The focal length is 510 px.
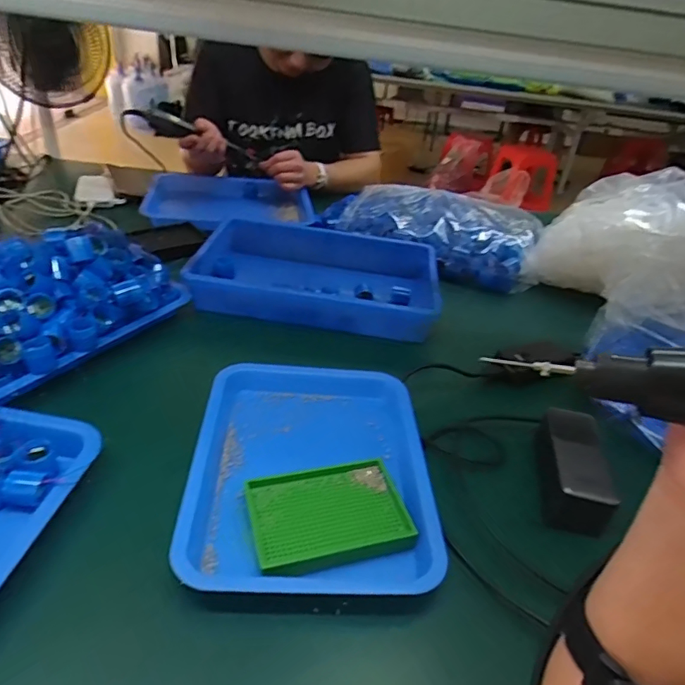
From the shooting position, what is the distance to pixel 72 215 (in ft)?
3.328

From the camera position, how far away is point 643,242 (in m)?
0.783

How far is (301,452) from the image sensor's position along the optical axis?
0.555m

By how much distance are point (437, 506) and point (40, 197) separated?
0.983 m

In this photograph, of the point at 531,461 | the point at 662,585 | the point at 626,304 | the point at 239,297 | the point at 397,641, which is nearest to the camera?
the point at 662,585

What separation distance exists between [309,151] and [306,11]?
1.167 feet

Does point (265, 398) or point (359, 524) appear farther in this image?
point (265, 398)

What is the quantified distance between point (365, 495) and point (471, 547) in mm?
105

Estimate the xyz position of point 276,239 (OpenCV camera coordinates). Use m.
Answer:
(-0.123, -0.192, 0.958)

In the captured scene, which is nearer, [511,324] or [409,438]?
[409,438]

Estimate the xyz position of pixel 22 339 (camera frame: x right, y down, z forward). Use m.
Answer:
(-0.349, -0.003, 0.560)

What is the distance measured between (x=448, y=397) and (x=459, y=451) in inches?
3.46

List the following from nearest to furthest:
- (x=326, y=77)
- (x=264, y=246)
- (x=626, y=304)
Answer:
(x=626, y=304) < (x=264, y=246) < (x=326, y=77)

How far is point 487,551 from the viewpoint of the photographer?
0.460 meters

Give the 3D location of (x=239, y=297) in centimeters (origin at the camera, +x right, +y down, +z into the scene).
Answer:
(-15.2, -6.7, 75.4)

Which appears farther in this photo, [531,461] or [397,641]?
[531,461]

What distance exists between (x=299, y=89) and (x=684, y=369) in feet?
4.043

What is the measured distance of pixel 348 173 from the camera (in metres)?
1.326

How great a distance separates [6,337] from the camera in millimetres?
552

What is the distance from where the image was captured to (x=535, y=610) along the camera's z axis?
424mm

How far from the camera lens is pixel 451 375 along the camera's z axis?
660 millimetres

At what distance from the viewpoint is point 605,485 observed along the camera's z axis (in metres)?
0.499

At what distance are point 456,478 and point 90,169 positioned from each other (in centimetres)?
149.8
